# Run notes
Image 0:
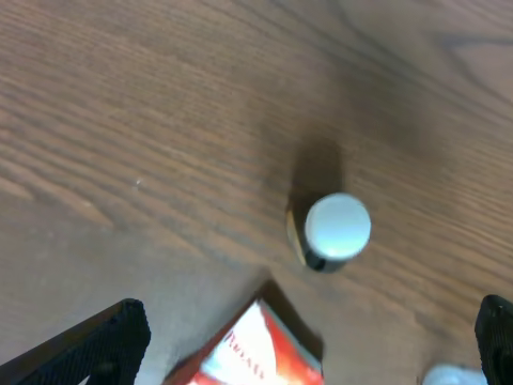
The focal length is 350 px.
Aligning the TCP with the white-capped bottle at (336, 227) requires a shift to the right.
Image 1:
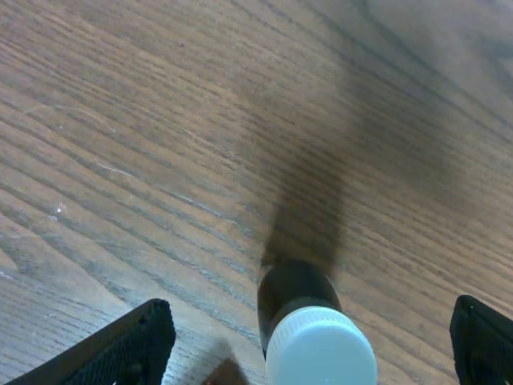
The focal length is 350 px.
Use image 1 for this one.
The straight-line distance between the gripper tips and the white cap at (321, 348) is 1 centimeter.
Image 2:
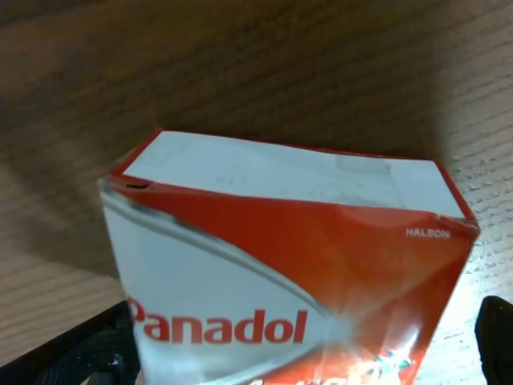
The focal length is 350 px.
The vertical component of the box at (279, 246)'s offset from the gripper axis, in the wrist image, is 4 centimeters up.
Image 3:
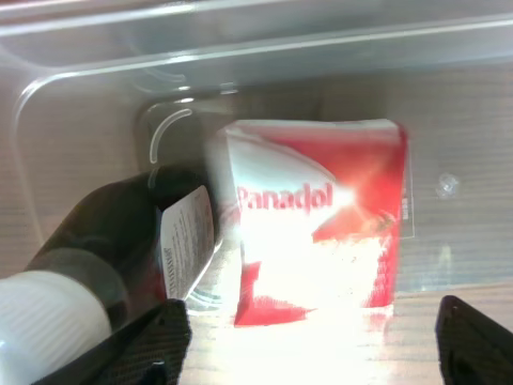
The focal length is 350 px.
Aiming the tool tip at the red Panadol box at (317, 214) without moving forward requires 1 centimeter to the right and 1 centimeter up.
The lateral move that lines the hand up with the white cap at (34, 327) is 5 centimeters to the left.
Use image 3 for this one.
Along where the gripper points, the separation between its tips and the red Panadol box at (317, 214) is 4 centimeters.
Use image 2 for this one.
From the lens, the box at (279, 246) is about 6 centimeters away.
